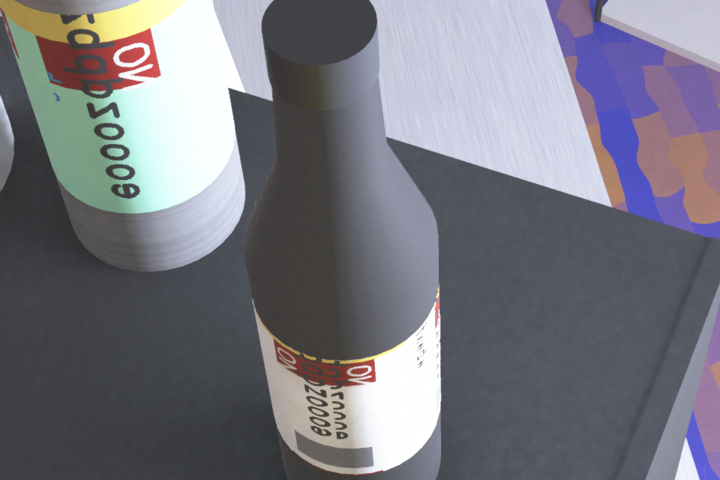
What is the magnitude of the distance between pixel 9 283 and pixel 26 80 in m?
0.106

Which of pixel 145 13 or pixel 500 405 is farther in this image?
pixel 500 405

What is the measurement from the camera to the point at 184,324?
2.015 ft

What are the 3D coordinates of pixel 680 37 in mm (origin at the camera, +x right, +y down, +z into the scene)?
(522, -330, 2461)

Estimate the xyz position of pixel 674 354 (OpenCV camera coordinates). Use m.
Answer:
(0.124, 0.045, 0.594)

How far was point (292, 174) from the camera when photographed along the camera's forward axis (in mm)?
421

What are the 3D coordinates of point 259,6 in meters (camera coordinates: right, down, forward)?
(-0.098, -0.229, 1.480)

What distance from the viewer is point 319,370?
1.546 ft

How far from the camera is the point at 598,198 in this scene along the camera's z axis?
131.9 centimetres

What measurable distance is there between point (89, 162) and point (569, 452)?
0.213 m

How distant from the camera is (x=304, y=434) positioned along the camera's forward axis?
51.2cm

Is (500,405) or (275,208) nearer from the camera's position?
(275,208)

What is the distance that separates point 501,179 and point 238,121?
0.400ft

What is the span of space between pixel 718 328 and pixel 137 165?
1686mm

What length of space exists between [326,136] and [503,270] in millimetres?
233

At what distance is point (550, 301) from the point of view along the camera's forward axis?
0.612 m

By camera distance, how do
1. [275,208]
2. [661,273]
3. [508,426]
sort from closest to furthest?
[275,208], [508,426], [661,273]

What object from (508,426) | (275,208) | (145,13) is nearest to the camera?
(275,208)

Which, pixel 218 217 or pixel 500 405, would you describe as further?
pixel 218 217

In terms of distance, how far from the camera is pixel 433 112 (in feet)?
4.550

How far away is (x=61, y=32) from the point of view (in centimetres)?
51.8

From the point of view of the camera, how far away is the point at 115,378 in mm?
601
